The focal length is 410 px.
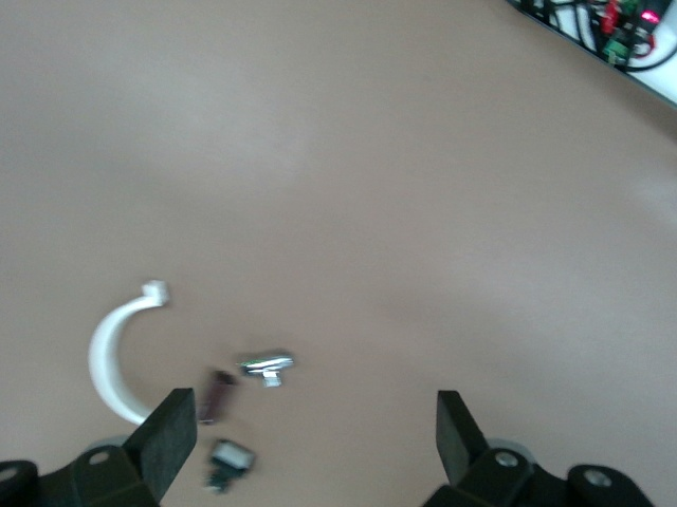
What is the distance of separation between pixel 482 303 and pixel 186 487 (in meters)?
0.450

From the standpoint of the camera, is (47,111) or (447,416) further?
(47,111)

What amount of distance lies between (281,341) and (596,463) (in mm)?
428

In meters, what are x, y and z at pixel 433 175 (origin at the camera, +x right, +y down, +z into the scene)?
(0.108, -0.097, 0.485)

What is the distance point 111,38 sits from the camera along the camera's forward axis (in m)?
0.478

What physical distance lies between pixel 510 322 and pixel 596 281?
114mm

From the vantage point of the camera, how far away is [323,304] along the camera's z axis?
1.654 ft

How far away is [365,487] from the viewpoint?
0.527m

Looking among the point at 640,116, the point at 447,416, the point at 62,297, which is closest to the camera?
the point at 447,416

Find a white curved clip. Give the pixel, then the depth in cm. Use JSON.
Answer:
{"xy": [111, 354], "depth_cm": 51.5}

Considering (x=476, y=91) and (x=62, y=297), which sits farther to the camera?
(x=62, y=297)

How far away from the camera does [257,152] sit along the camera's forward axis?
0.487 m

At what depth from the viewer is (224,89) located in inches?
18.92

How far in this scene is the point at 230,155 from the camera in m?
0.489

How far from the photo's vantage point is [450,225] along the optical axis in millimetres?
490

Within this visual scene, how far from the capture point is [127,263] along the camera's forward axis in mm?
505

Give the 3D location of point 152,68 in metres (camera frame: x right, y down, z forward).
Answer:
(-0.223, -0.225, 0.480)

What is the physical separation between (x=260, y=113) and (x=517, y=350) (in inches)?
16.67
